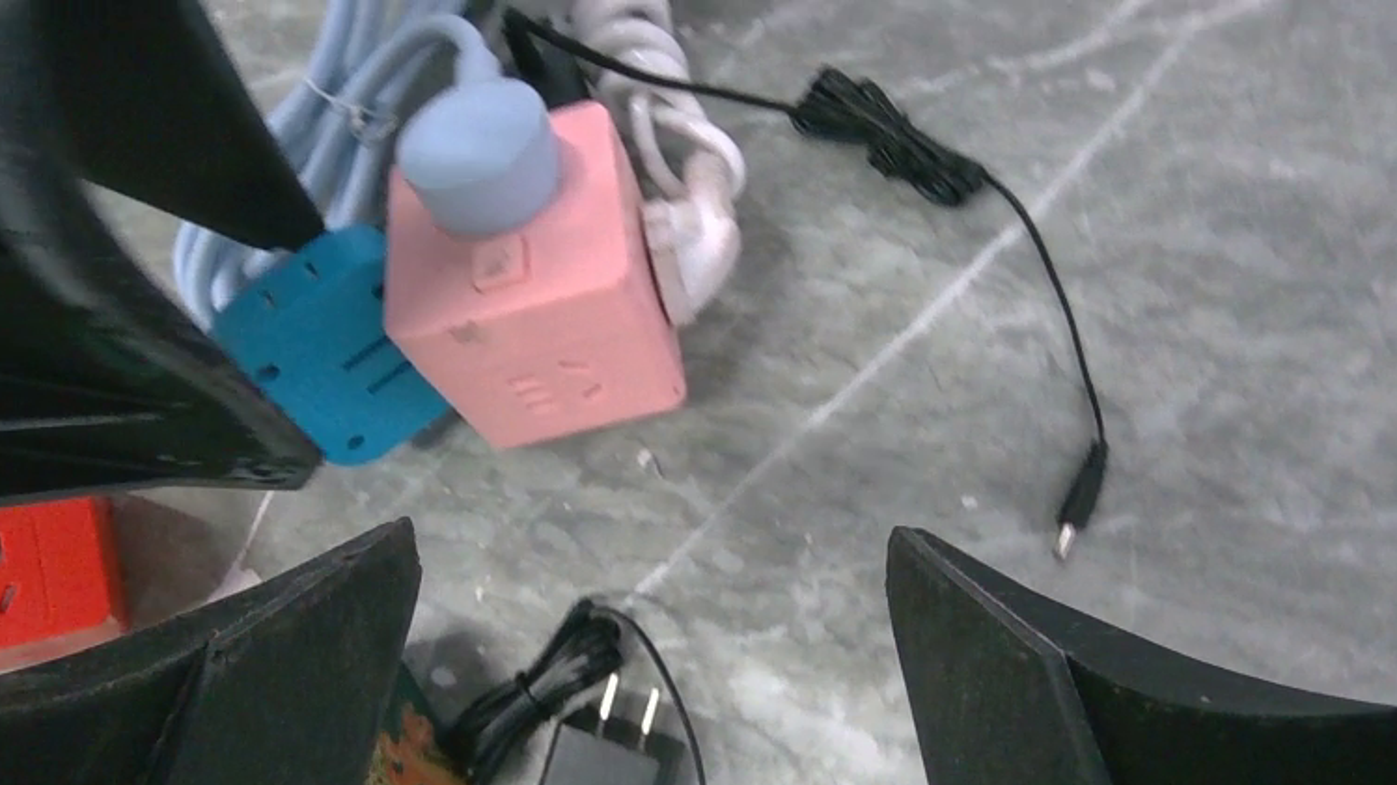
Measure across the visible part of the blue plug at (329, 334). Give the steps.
True size: about 5.8 cm
Opposite edges: (282, 261), (399, 443)
Size in the image = sqrt((399 - 282)^2 + (443 - 261)^2) = 216 px
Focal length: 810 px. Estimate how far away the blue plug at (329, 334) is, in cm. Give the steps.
Depth = focal length * true size / size in the image = 810 * 5.8 / 216 = 21.8 cm
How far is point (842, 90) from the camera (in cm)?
25.3
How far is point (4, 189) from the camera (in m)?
0.10
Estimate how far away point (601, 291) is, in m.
0.18
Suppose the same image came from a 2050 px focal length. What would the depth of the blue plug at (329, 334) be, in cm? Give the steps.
Depth = focal length * true size / size in the image = 2050 * 5.8 / 216 = 55.0 cm
